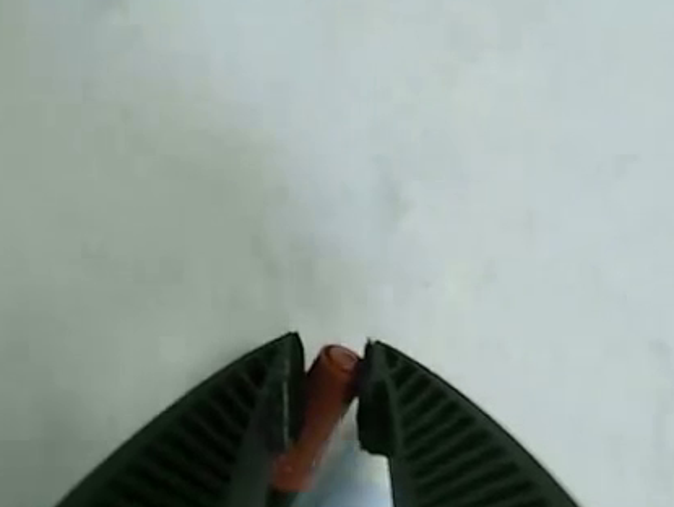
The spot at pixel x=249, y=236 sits 15.6 cm from the camera.
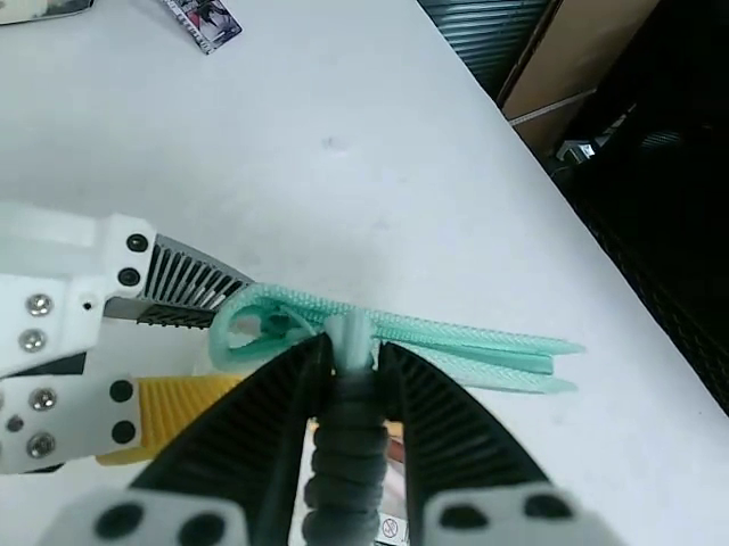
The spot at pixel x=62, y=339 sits 14.1 cm from the camera.
